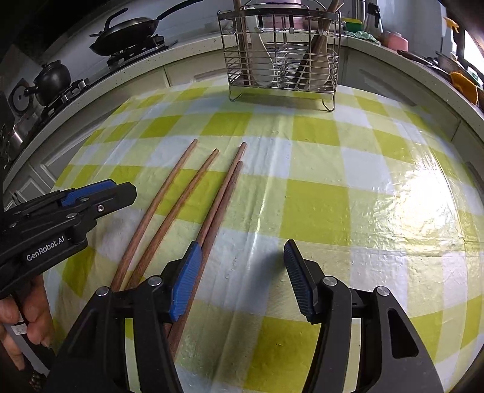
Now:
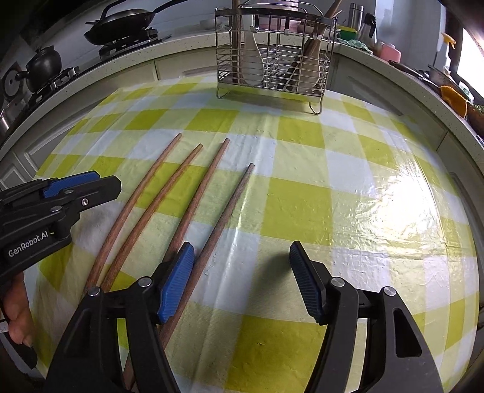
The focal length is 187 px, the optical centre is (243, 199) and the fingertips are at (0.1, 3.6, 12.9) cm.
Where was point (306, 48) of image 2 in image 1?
[314, 45]
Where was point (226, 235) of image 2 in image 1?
[245, 239]
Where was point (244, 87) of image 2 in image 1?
[256, 88]
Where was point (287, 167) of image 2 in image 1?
[304, 167]
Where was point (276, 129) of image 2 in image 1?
[290, 129]
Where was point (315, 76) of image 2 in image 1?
[325, 73]
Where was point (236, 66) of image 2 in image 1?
[245, 68]
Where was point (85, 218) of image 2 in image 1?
[106, 227]
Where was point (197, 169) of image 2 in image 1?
[215, 174]
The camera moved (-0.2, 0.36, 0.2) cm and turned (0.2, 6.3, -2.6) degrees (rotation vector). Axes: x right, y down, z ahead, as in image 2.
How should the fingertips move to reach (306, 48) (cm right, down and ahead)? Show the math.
Match in image 1: (314, 45)
Lens distortion: too large to triangulate
Estimated depth ~ 18.5 cm
Right of the camera ~ 8.9 cm
Down from the camera ~ -21.1 cm
From the fingertips = (right, down, depth) - fingertips = (8.9, -21.1, 18.5) - (0.1, 3.6, 12.9) = (8.8, -24.7, 5.6) cm
Between the fingers? no
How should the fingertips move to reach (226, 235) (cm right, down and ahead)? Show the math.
Match in image 1: (245, 239)
Lens distortion: small
With the camera's turn undone = (245, 239) rotated by (-0.2, -6.3, 2.6) degrees = (223, 239)
Disparity in y = 239 - 235 = 4 px, too small to triangulate
Estimated depth ~ 13.5 cm
Right of the camera = (x - centre x) * depth / focal length = (226 - 243) * 13.5 / 187 = -1.2 cm
Down from the camera = (y - centre y) * depth / focal length = (235 - 199) * 13.5 / 187 = 2.6 cm
From the fingertips = (right, down, depth) - fingertips = (-1.2, 2.6, 13.5) - (0.1, 3.6, 12.9) = (-1.3, -1.0, 0.6) cm
Between the fingers? maybe
